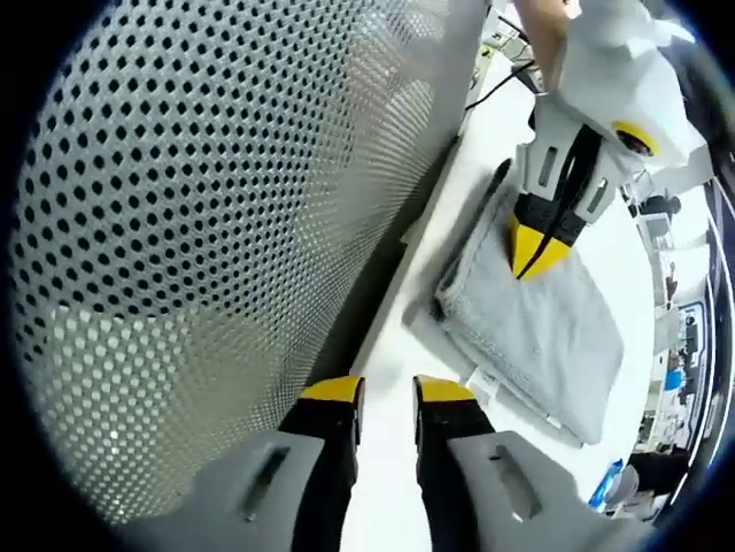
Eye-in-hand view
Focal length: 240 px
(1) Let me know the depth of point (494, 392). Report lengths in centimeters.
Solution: Approximately 14.6 centimeters.
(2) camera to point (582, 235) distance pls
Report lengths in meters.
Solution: About 0.254 meters from the camera.
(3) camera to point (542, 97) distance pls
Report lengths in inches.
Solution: 3.3 inches, roughly.
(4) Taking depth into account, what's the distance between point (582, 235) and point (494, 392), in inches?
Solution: Somewhere around 10.5 inches.
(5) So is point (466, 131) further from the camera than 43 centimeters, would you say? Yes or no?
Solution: No.
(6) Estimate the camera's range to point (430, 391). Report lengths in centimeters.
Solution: About 9.0 centimeters from the camera.
